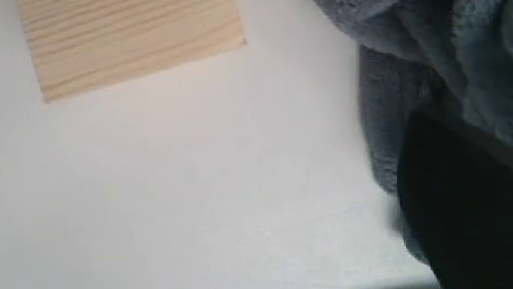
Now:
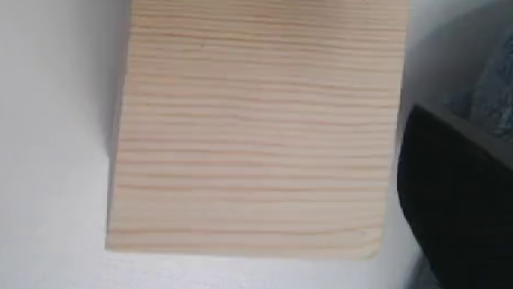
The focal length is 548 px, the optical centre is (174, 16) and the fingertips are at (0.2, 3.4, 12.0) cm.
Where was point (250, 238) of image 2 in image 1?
[141, 60]
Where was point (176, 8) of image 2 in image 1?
out of view
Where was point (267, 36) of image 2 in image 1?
out of view
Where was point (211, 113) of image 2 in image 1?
out of view
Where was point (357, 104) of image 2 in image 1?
out of view
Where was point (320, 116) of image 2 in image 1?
out of view
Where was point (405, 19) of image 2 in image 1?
out of view
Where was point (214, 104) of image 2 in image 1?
out of view
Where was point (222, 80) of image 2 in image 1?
out of view
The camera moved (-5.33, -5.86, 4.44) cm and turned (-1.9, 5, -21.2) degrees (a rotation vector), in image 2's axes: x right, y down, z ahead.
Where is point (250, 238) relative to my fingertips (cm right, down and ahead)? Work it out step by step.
In image 1: (141, 60)
Lens distortion: small
With the camera's turn undone = (141, 60) rotated by (1.9, -5, 21.2) degrees = (83, 19)
Disparity in y = 19 − 238 = -219 px
Pixels from centre = 19 − 16 = 3 px
Depth = (focal length × move down − pixels from centre × move ahead) / disparity = (548 × (-5.86) − 3 × 4.44) / (-219) = (-3211.28 − 13.32) / (-219) = -3224.6 / (-219) = 14.7 cm
Right of the camera = (x − centre x) × depth / focal length = (250 − 174) × 14.7 / 548 = 2.0 cm
Down from the camera = (y − centre y) × depth / focal length = (238 − 16) × 14.7 / 548 = 6.0 cm
From the fingertips = (right, down, depth) − fingertips = (2.0, 6.0, 14.7) − (0.2, 3.4, 12.0) = (1.8, 2.6, 2.7) cm
Would the fingertips close on that exact spot? no
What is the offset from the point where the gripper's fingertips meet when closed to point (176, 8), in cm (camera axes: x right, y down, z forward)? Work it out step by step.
In image 1: out of view, so can't triangulate
Depth ≈ 14.8 cm
Right of the camera = (x − centre x) × depth / focal length = (176 − 174) × 14.8 / 548 = 0.1 cm
Down from the camera = (y − centre y) × depth / focal length = (8 − 16) × 14.8 / 548 = -0.2 cm
From the fingertips = (right, down, depth) − fingertips = (0.1, -0.2, 14.8) − (0.2, 3.4, 12.0) = (-0.1, -3.6, 2.8) cm
Would the fingertips close on that exact spot? no
